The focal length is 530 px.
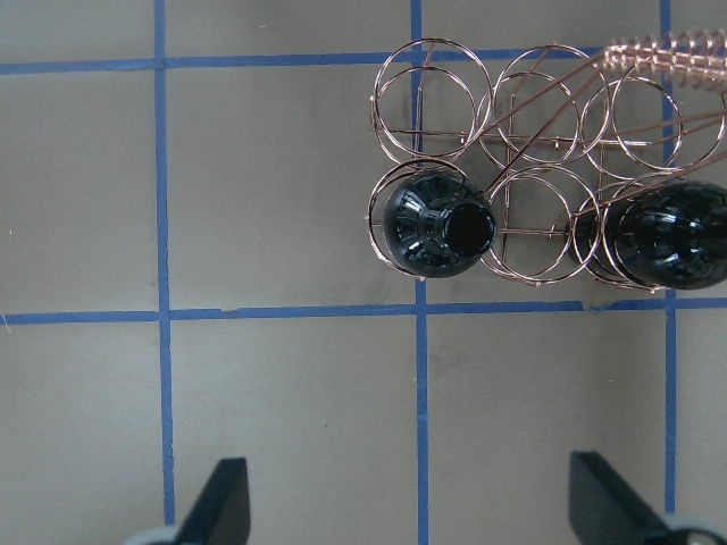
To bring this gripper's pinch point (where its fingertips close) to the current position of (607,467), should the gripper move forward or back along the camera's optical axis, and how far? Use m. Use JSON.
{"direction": "back", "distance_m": 0.025}

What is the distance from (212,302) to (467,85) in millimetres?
314

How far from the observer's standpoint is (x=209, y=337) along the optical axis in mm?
500

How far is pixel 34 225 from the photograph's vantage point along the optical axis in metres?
0.50

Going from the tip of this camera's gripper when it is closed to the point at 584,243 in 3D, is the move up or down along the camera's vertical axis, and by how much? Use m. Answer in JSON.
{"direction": "up", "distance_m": 0.082}

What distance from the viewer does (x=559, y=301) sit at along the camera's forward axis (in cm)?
49.8

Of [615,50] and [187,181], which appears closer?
[615,50]

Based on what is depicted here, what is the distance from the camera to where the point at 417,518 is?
0.50 m

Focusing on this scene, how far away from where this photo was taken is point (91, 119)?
49.5cm

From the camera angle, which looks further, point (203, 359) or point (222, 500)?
point (203, 359)

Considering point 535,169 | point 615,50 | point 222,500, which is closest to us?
point 222,500

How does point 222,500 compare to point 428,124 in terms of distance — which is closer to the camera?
point 222,500

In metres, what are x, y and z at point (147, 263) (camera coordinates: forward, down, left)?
(0.499, -0.008, 0.206)

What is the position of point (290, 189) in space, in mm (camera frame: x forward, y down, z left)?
(496, -79, 71)

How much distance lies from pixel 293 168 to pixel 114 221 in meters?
0.18

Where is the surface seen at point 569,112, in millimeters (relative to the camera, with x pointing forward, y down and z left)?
(492, -149, -190)

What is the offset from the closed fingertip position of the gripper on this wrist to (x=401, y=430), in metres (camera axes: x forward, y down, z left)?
(0.341, 0.093, -0.022)

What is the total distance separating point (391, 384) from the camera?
50.0 cm

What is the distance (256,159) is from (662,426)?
0.46 m

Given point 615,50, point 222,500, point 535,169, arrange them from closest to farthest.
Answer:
1. point 222,500
2. point 615,50
3. point 535,169

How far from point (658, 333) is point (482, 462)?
20.7 cm

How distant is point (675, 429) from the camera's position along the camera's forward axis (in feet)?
1.64

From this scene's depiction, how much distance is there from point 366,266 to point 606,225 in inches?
8.23

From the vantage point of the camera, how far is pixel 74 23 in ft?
1.61

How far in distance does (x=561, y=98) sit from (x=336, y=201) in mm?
231

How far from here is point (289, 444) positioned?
0.50 meters

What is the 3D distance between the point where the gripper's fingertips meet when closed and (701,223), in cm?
26.2
